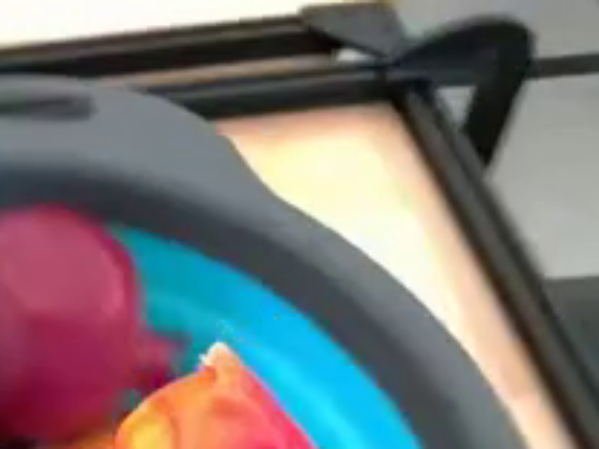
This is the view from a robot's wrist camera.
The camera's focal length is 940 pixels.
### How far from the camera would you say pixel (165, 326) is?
~19.8 cm

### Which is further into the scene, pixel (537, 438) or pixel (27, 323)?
Pixel (537, 438)

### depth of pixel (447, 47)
~59.8 cm

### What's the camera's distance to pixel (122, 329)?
~17.5 cm

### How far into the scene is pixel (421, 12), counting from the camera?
~230.0 cm

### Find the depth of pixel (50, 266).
~17.2 cm

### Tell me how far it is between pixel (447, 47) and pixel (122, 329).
~45.6 cm

